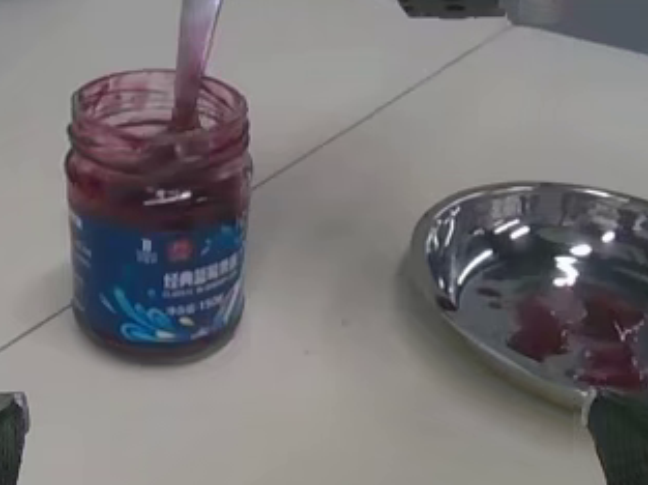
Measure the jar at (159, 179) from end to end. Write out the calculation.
Actual size ≈ 8.9 cm
Opposite edges: (159, 71), (159, 359)
Size in the image = 359 - 71 = 288 px
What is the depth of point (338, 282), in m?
0.317
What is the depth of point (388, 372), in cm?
27.7
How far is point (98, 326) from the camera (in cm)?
26.6
